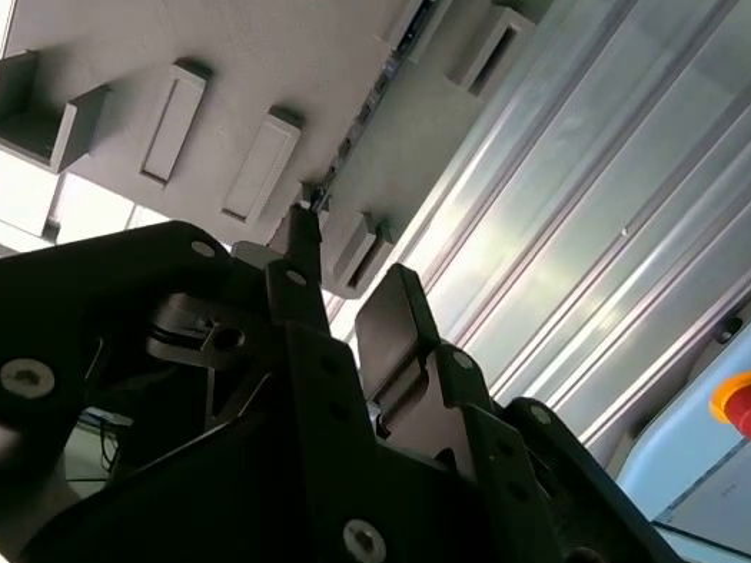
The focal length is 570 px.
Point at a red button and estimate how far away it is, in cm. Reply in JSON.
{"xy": [745, 403], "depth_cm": 29.8}
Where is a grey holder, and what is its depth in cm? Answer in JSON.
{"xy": [15, 126], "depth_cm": 25.2}
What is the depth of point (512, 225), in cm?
30.2
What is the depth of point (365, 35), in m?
0.25
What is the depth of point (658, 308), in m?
0.33
